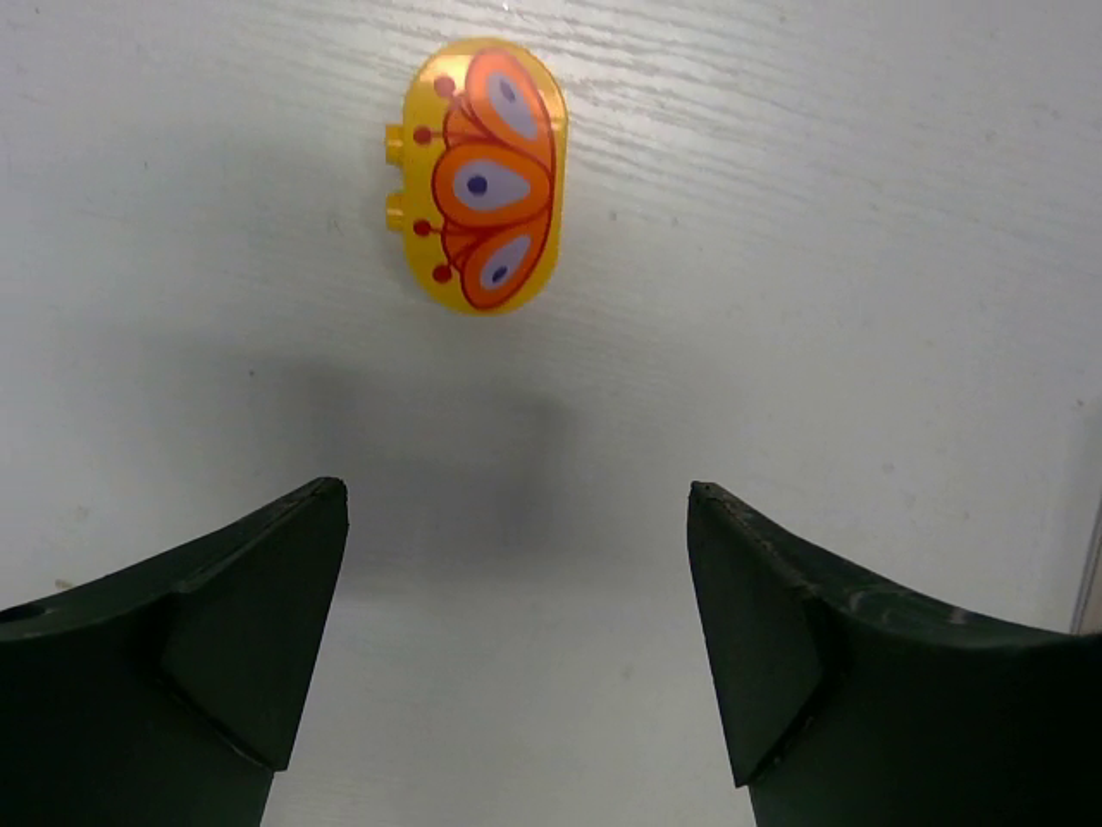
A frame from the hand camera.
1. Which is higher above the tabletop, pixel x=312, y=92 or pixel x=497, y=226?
pixel x=497, y=226
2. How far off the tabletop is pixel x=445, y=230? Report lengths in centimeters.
about 3.2cm
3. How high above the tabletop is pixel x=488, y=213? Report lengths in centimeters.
about 3.2cm
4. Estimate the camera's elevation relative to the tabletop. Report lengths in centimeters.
about 20.2cm
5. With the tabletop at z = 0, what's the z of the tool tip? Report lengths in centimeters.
about 6.9cm
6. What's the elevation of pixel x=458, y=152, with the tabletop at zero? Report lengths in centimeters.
about 3.2cm
